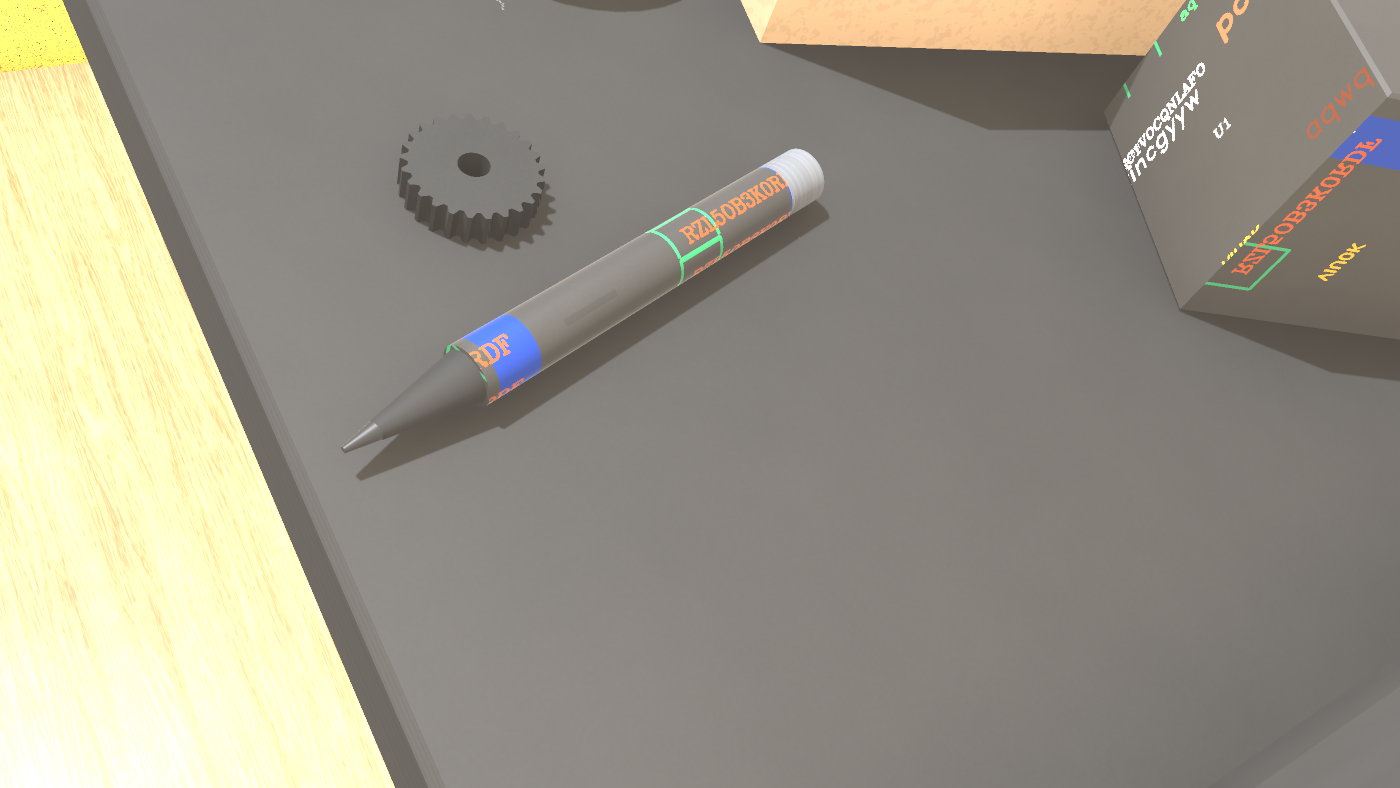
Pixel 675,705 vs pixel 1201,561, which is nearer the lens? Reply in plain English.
The nearer one is pixel 675,705.
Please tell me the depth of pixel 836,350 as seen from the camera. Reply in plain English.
Pixel 836,350 sits about 25.5 cm away.
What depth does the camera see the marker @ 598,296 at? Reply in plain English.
22.8 cm or so.
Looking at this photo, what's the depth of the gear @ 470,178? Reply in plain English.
Close to 24.3 cm.
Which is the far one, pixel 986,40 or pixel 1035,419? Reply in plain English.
Pixel 986,40.
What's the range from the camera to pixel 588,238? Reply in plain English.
The depth is 25.3 cm.
